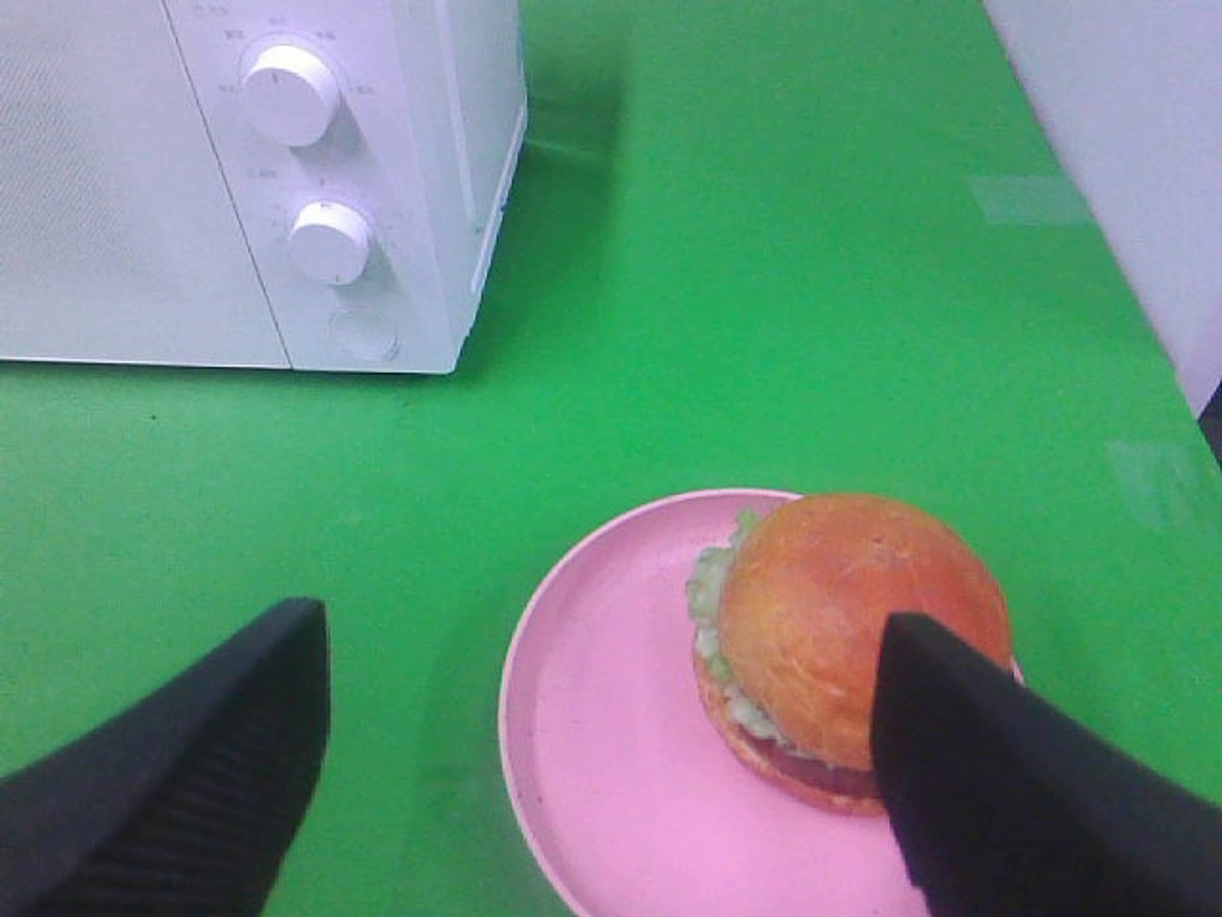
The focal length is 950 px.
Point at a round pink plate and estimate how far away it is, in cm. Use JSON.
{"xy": [611, 765], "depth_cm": 37.9}
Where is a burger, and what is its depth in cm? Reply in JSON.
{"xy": [842, 631], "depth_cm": 31.1}
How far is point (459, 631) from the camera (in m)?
0.425
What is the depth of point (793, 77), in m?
0.751
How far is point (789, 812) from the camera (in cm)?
36.4
